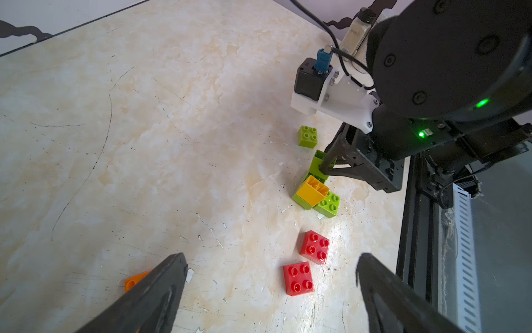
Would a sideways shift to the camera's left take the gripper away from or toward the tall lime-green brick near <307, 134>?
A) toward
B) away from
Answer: B) away from
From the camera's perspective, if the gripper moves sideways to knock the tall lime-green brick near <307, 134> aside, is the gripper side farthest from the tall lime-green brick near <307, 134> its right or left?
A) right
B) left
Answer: B) left
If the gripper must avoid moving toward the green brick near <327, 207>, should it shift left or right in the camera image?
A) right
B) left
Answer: B) left
